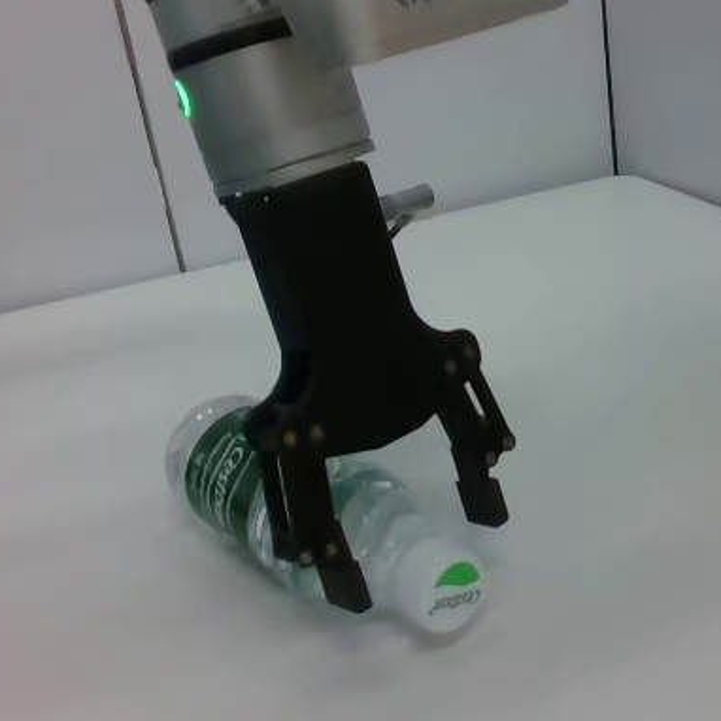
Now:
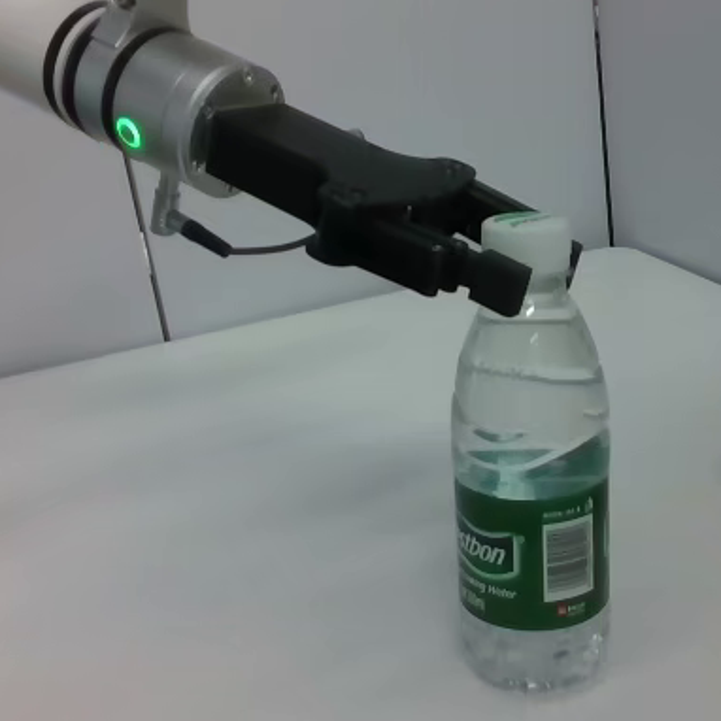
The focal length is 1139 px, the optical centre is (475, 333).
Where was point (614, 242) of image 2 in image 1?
[618, 171]
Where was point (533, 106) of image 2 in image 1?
[537, 35]
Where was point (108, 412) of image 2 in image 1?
[130, 338]
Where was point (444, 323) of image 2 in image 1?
[454, 250]
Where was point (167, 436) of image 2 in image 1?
[190, 359]
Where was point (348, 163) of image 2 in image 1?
moved
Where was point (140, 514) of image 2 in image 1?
[170, 429]
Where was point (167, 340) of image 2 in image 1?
[182, 271]
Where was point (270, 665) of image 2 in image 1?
hidden
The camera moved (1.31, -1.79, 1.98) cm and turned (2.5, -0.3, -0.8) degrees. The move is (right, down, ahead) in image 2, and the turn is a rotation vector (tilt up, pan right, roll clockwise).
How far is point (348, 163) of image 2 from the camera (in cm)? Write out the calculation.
In image 1: it moved, so can't triangulate
Depth ≈ 42.7 cm
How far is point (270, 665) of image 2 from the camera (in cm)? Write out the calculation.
In image 1: hidden, so can't triangulate
Depth ≈ 48.3 cm
